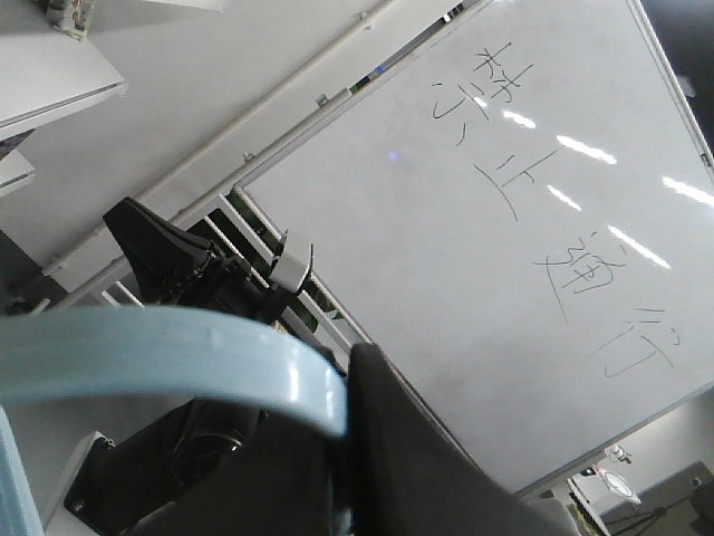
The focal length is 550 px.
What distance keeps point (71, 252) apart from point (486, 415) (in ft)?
4.102

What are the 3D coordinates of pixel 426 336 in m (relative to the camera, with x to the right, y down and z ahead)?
(0.207, 0.231, 1.374)

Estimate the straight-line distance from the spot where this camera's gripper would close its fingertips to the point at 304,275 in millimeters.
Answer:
295

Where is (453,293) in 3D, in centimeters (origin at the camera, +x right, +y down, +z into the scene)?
(26.7, 11.9, 133.5)

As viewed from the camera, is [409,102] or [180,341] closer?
[180,341]

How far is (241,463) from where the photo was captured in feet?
0.239

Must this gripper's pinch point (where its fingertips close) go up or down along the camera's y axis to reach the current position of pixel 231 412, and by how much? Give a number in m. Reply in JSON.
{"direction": "down", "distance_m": 0.090}

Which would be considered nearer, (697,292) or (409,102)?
(409,102)

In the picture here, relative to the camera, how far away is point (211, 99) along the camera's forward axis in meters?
1.463

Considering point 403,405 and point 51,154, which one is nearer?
point 403,405

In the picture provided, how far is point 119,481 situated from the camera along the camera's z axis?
428 mm

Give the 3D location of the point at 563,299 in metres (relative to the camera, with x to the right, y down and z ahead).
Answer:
(0.536, 0.135, 1.344)

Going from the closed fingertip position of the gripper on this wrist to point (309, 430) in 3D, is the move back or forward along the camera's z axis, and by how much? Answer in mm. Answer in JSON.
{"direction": "back", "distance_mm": 39}

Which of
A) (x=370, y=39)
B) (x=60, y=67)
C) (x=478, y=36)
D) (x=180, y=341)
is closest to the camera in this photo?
(x=180, y=341)

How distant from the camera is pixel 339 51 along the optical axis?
1439 mm

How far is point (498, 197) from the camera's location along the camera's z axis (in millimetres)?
1255

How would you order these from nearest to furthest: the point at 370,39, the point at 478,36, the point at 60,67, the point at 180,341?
the point at 180,341
the point at 60,67
the point at 478,36
the point at 370,39

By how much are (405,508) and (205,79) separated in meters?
1.501

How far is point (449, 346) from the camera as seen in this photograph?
1.384m

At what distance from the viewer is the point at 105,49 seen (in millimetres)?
1401

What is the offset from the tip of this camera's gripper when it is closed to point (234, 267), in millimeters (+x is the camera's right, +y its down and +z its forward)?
(-85, -12, 309)

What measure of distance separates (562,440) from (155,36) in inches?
58.76

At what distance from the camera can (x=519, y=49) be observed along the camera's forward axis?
1.150 m

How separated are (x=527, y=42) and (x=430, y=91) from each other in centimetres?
21.7

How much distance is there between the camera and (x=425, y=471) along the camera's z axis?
7.1cm

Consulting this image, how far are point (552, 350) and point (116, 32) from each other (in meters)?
1.352

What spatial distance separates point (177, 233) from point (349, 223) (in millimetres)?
858
